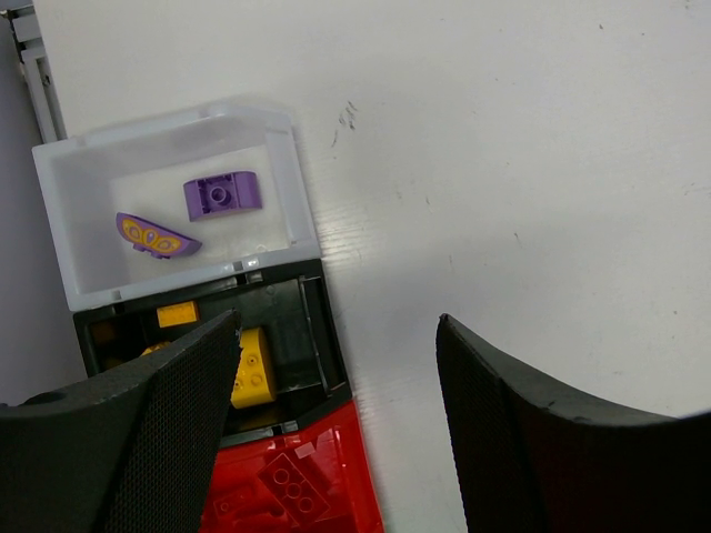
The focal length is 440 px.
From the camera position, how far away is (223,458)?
31.1 centimetres

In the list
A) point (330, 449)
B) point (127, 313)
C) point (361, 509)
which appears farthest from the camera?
point (330, 449)

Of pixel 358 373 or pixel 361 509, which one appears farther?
pixel 358 373

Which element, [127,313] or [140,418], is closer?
[140,418]

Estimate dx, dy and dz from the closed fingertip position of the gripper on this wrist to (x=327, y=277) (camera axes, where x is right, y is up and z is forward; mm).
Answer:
(-18, 11, 240)

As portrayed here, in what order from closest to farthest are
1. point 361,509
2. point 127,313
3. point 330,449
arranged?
point 127,313 < point 361,509 < point 330,449

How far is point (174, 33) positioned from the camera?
0.386 meters

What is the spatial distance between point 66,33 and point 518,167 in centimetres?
42.3

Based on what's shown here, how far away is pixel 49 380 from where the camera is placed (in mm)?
353

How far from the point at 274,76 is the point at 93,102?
0.164 meters

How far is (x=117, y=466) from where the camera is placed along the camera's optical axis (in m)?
0.074

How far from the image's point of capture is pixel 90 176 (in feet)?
1.142

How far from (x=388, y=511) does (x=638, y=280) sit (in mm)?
311

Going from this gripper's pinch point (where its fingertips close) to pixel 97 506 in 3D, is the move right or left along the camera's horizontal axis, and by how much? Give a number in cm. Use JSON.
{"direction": "left", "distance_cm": 3.6}

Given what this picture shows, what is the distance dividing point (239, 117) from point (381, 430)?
290 millimetres

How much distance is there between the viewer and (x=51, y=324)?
0.373 meters

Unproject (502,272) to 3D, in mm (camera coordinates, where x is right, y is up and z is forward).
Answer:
(134, -3, 392)

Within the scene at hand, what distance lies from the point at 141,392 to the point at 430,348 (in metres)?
0.332

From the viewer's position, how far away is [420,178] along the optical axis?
390mm

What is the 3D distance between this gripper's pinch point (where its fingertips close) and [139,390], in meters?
0.076

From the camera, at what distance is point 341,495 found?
36.9 centimetres

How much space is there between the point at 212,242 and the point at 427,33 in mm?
268

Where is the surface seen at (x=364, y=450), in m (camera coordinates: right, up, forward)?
(0.010, -0.164, 0.392)

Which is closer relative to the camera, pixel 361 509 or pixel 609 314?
pixel 361 509

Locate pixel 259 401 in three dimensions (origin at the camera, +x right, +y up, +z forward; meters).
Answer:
(-0.076, -0.107, 0.350)

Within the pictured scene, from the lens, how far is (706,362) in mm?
396

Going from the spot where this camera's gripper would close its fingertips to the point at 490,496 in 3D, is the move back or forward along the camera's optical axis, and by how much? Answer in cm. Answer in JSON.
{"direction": "back", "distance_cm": 5.9}
